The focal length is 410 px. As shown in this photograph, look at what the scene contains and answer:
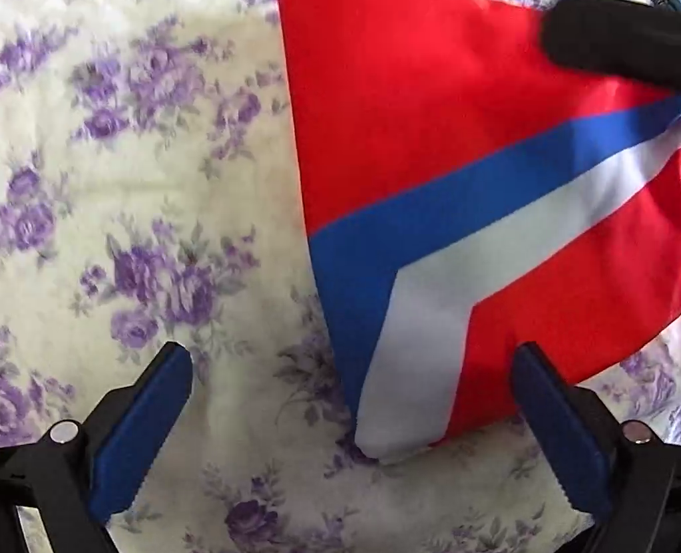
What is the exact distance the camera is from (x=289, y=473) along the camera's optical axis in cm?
11.7

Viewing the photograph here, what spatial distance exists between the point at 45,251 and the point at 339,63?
129 millimetres

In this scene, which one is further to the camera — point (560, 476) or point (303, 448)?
point (303, 448)

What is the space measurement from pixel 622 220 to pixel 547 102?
2.06 inches

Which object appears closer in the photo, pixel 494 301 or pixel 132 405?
pixel 132 405

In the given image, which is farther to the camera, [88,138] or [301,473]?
[88,138]

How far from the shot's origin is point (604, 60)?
0.067 m

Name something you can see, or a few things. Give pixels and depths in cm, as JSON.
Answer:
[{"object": "flowered bedspread", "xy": [23, 171], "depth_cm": 13.2}, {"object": "folded red pants", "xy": [423, 118], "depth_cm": 12.4}]

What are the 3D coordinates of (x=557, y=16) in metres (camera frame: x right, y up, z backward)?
(0.049, 0.057, -0.068)

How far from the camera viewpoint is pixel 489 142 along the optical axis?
125 mm

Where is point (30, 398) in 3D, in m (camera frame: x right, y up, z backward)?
(-0.110, -0.046, -0.110)

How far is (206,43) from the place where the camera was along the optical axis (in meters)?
0.162

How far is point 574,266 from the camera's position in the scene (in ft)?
0.392

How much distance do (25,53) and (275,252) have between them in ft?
0.592

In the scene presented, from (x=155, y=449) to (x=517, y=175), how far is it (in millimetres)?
134

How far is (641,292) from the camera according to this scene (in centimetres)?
12.1

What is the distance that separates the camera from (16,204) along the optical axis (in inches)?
5.06

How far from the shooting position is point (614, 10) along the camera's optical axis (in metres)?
0.058
